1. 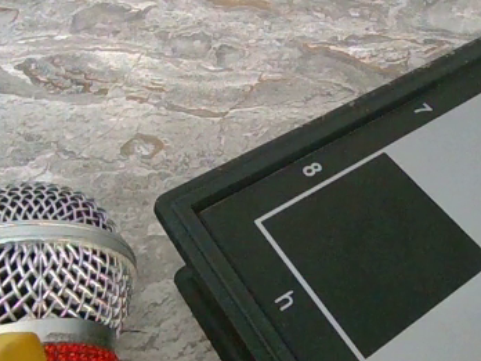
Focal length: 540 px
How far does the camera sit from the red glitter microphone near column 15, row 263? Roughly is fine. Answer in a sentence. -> The image puts the red glitter microphone near column 15, row 263 at a depth of 0.12 meters.
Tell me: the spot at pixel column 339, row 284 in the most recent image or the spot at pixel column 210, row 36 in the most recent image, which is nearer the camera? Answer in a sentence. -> Weighing the spot at pixel column 339, row 284 in the most recent image against the spot at pixel column 210, row 36 in the most recent image for camera distance, the nearer is the spot at pixel column 339, row 284 in the most recent image.
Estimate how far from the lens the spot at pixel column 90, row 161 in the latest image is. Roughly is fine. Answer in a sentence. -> The distance from the camera to the spot at pixel column 90, row 161 in the latest image is 0.20 meters.
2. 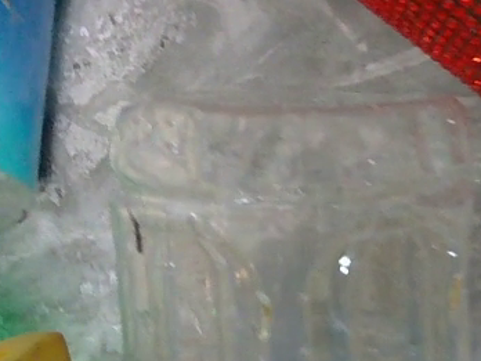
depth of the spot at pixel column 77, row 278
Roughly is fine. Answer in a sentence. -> The spot at pixel column 77, row 278 is at a depth of 0.17 meters.
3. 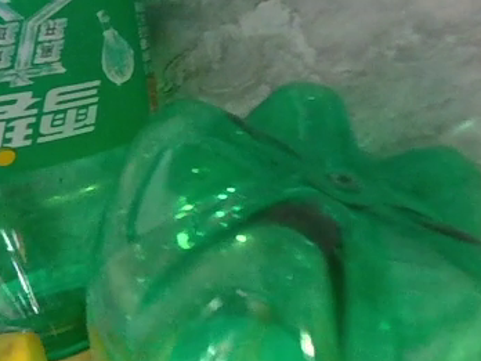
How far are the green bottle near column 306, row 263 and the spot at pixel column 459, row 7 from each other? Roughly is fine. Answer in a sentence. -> The segment joining the green bottle near column 306, row 263 and the spot at pixel column 459, row 7 has a length of 0.05 meters.
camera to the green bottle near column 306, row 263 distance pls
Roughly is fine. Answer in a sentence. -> The distance from the camera to the green bottle near column 306, row 263 is 0.07 meters.
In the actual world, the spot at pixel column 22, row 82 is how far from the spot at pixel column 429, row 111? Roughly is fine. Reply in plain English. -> Straight-line distance, the spot at pixel column 22, row 82 to the spot at pixel column 429, row 111: 0.07 meters.
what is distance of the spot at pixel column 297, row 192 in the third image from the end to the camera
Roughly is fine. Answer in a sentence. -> The spot at pixel column 297, row 192 in the third image from the end appears at a camera distance of 0.13 meters.
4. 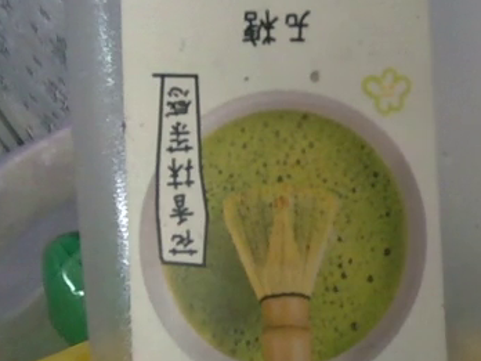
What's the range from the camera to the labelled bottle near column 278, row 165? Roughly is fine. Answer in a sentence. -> In camera coordinates, the labelled bottle near column 278, row 165 has a depth of 0.06 meters.
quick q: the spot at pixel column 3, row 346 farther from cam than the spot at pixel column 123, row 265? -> yes
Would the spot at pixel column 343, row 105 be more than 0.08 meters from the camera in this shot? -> no
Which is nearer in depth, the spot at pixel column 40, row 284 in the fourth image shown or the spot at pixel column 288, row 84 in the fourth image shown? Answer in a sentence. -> Between the spot at pixel column 40, row 284 in the fourth image shown and the spot at pixel column 288, row 84 in the fourth image shown, the lens is nearest to the spot at pixel column 288, row 84 in the fourth image shown.
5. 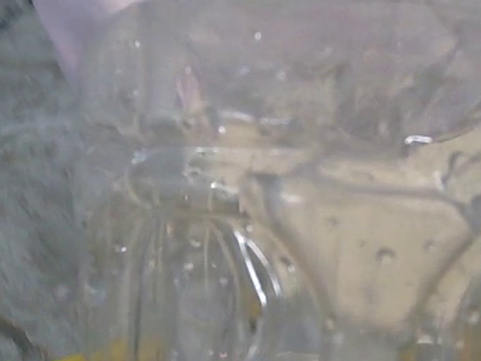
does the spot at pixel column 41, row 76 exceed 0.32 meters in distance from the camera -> yes
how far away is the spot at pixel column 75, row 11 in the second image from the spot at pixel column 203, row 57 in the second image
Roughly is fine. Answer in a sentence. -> The real-world distance between the spot at pixel column 203, row 57 in the second image and the spot at pixel column 75, row 11 in the second image is approximately 0.04 meters.
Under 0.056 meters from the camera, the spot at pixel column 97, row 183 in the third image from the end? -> no
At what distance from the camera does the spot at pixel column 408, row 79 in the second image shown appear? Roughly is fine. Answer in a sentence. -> The spot at pixel column 408, row 79 in the second image shown lies at roughly 0.11 meters from the camera.
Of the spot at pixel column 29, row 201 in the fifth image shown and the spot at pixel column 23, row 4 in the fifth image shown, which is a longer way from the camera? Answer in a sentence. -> Depth comparison of the spot at pixel column 29, row 201 in the fifth image shown and the spot at pixel column 23, row 4 in the fifth image shown: the farther is the spot at pixel column 23, row 4 in the fifth image shown.
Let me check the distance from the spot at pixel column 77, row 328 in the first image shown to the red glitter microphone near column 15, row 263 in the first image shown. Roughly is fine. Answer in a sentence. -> The estimated distance from the red glitter microphone near column 15, row 263 in the first image shown to the spot at pixel column 77, row 328 in the first image shown is 0.02 meters.
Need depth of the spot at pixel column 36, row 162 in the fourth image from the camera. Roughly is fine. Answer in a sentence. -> The depth of the spot at pixel column 36, row 162 in the fourth image is 0.21 meters.
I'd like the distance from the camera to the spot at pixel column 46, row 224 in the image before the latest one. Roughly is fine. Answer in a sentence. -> The camera sees the spot at pixel column 46, row 224 in the image before the latest one at a depth of 0.22 meters.
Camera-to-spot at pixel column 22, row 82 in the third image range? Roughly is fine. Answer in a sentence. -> The z-distance from the camera to the spot at pixel column 22, row 82 in the third image is 0.10 meters.
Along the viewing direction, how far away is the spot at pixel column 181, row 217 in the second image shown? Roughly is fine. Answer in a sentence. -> Seen from the camera, the spot at pixel column 181, row 217 in the second image shown lies at a depth of 0.14 meters.
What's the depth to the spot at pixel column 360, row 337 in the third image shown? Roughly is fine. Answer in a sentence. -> The distance between the lens and the spot at pixel column 360, row 337 in the third image shown is 0.07 meters.
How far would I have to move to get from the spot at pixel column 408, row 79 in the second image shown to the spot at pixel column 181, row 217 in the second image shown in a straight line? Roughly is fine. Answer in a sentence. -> In the real scene, the spot at pixel column 408, row 79 in the second image shown and the spot at pixel column 181, row 217 in the second image shown are separated by 0.06 meters, point to point.
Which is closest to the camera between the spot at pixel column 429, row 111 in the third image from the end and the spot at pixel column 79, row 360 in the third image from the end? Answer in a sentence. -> Between the spot at pixel column 79, row 360 in the third image from the end and the spot at pixel column 429, row 111 in the third image from the end, the nearer to the camera turns out to be the spot at pixel column 429, row 111 in the third image from the end.
